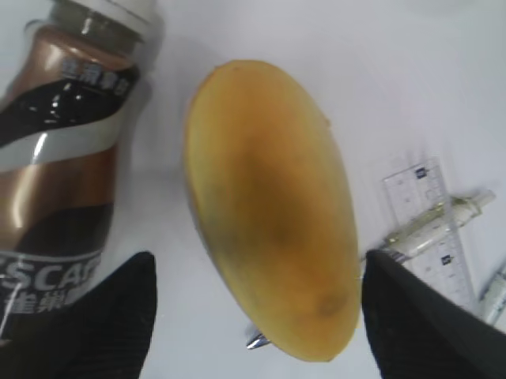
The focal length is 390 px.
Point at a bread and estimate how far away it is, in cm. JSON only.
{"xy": [269, 208], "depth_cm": 12.2}
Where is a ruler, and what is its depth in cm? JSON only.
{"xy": [427, 229], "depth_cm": 19.4}
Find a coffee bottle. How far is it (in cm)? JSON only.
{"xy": [67, 151], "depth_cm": 12.5}
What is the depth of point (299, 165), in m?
0.124
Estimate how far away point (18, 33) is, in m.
0.154
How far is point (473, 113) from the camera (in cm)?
19.2
